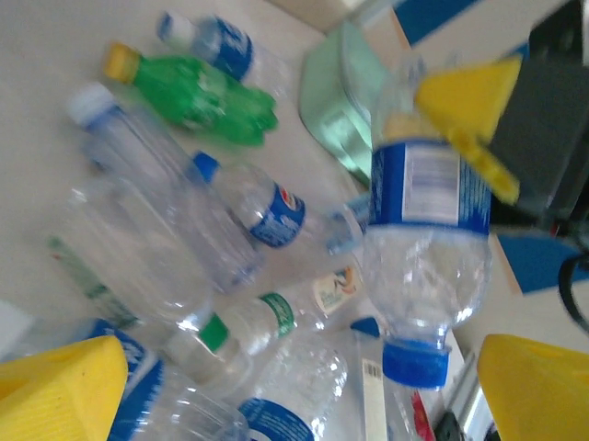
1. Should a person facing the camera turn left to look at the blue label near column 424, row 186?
yes
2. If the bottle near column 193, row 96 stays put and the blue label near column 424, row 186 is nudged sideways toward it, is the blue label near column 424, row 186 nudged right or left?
left
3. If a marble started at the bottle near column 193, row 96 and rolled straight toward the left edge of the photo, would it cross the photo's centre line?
no
